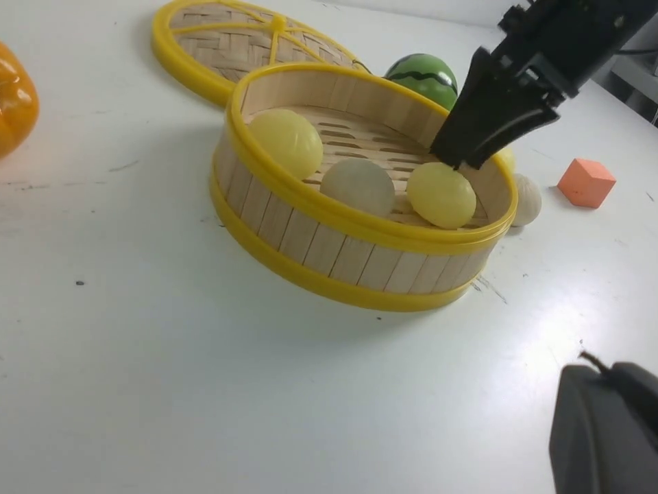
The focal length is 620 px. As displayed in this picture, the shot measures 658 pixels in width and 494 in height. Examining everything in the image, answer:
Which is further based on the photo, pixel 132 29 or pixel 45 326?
pixel 132 29

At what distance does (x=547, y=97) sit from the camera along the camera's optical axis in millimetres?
386

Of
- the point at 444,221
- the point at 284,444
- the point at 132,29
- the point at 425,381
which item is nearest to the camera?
the point at 284,444

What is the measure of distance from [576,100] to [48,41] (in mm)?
719

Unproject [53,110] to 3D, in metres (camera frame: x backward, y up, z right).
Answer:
(-0.459, 0.098, -0.197)

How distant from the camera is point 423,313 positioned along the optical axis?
1.371 feet

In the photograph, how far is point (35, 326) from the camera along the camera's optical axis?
316 mm

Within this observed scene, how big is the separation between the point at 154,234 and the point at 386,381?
6.70 inches

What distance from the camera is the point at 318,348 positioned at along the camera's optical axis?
0.364 m

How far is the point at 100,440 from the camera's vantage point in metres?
0.281

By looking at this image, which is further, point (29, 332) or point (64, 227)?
point (64, 227)

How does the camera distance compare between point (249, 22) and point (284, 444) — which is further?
point (249, 22)

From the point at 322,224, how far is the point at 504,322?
161 millimetres

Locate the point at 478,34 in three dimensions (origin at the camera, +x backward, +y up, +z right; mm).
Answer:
(-1016, 350, 246)

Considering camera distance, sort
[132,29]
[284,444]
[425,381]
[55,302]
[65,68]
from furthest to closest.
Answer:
[132,29], [65,68], [425,381], [55,302], [284,444]

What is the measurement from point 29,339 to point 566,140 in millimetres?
668

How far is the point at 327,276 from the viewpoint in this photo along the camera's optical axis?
393 millimetres

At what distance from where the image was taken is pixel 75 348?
31.3 centimetres

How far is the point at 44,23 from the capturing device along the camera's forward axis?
0.553 m

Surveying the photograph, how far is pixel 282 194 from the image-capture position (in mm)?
376

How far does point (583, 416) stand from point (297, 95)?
447mm

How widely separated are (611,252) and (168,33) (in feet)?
1.491

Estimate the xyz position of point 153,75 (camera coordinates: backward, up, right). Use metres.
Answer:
(-0.546, 0.148, -0.150)
